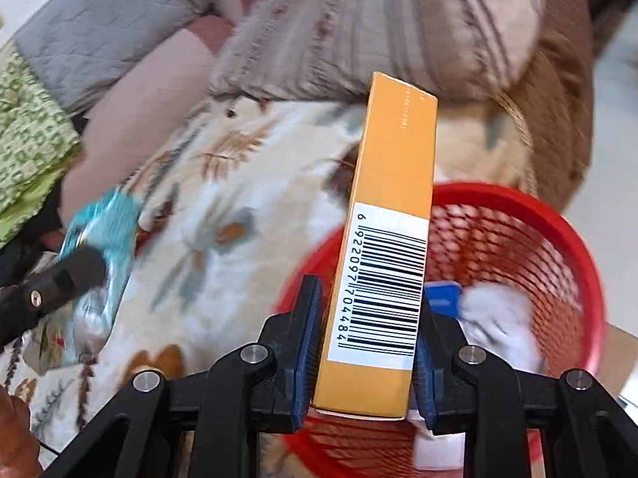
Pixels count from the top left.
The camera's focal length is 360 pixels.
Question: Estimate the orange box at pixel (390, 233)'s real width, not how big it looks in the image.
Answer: 0.024 m

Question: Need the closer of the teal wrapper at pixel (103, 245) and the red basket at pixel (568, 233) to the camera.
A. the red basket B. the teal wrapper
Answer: B

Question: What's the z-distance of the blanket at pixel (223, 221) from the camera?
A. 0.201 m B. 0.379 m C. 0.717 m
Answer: B

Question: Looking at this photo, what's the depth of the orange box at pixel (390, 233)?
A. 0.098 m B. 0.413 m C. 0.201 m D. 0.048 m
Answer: A

